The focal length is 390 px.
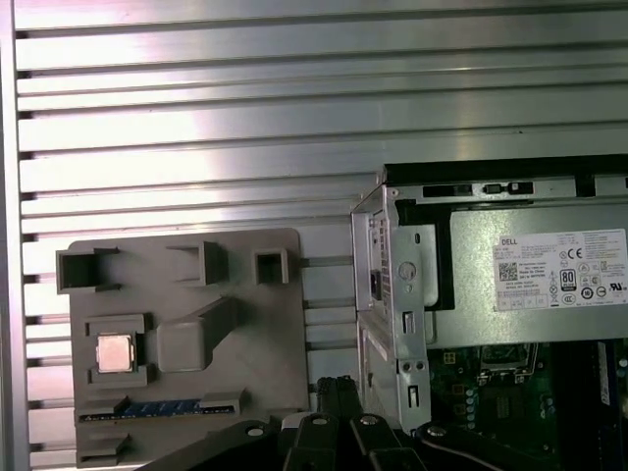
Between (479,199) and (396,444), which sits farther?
(479,199)

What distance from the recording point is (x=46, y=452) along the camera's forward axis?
0.364m

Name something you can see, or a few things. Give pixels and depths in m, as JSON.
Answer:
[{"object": "cpu", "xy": [115, 353], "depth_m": 0.348}]

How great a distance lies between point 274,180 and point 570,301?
26.1cm

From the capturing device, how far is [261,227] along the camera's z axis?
375mm

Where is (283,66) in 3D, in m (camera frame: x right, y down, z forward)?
(-0.031, -0.172, 0.381)

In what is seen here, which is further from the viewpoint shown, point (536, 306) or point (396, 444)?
point (536, 306)

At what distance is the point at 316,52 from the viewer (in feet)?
1.253

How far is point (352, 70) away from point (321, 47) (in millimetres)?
38

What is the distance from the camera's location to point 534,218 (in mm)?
217

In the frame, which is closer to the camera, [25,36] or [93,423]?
[93,423]

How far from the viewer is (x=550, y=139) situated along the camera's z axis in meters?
0.382

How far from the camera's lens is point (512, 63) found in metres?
0.384

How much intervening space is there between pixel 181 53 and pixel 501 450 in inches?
16.17

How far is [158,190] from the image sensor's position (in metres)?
0.376

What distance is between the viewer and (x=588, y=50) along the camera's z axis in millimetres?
386

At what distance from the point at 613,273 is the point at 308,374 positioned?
256 mm

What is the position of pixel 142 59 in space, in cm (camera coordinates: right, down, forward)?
(-16.9, -17.9, 37.9)
